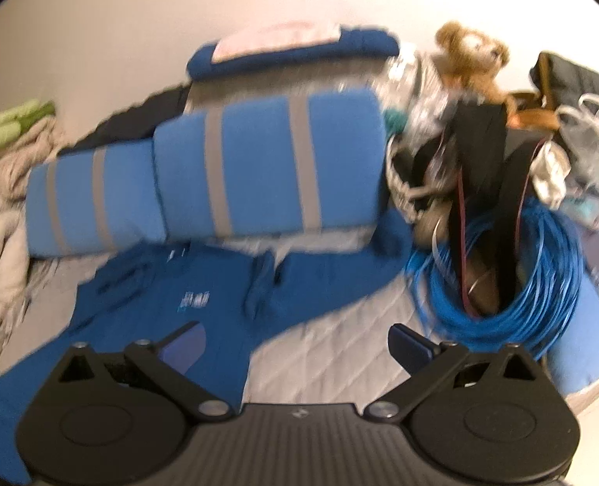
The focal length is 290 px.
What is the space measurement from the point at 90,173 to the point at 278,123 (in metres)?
0.556

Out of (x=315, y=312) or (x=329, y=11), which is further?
(x=329, y=11)

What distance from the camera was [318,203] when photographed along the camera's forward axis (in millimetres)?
647

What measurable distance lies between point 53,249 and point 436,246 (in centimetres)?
107.0

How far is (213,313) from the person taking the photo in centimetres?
50.3

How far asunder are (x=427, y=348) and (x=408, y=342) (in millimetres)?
14

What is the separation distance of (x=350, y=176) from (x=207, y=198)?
0.338 meters

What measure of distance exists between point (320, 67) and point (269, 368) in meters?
0.677

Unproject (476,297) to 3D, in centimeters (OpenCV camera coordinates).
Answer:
(29.7, 8.9, 41.3)

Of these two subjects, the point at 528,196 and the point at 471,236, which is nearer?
the point at 528,196

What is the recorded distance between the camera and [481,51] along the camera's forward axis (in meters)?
0.537

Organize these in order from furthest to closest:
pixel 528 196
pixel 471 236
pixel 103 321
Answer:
pixel 103 321
pixel 471 236
pixel 528 196

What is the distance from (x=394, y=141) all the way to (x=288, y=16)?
544 mm

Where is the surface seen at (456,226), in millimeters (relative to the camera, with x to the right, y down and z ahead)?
(274, -31, 450)

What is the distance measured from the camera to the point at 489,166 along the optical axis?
0.439 meters

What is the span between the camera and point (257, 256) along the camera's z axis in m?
0.629

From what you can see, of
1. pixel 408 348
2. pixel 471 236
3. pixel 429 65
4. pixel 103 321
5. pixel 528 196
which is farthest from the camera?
pixel 429 65

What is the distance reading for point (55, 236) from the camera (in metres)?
0.670

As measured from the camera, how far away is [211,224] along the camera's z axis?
2.251 feet

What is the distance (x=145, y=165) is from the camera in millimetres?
681

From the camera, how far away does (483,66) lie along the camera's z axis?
568 millimetres

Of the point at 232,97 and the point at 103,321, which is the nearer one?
the point at 103,321

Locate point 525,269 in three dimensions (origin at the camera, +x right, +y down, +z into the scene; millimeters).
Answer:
(338, 36, 333)
